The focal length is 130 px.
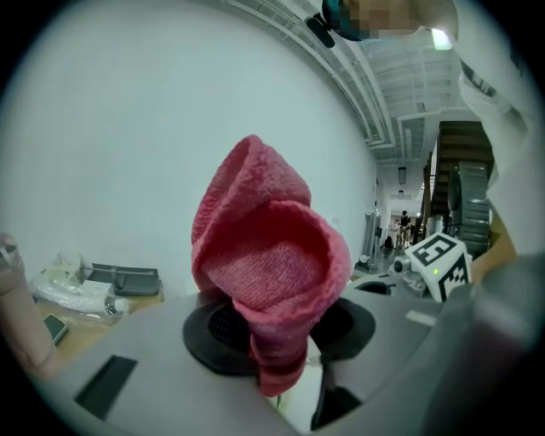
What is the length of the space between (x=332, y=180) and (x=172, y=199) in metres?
1.208

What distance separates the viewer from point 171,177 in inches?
16.28

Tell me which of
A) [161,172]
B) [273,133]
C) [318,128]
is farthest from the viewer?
[318,128]

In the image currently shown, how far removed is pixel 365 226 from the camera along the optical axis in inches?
79.18

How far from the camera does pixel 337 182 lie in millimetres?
1188

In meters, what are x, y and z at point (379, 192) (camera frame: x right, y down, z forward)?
(2.802, -0.670, 2.801)

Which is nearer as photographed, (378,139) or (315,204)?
(315,204)

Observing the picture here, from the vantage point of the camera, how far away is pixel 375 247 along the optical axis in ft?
6.006

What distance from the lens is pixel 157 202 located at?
39.0 cm

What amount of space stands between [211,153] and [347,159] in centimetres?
147.6

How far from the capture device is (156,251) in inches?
15.32

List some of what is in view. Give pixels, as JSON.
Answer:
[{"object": "pink cloth", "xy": [267, 273]}]

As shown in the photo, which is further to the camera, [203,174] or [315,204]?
[315,204]

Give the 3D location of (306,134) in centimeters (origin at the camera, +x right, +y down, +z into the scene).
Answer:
(25.8, -63.2, 87.0)

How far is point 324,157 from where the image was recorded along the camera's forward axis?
1.026 m

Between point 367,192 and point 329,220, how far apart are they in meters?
1.485

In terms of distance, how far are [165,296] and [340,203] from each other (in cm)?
151.1

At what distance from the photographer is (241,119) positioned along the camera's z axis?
563mm
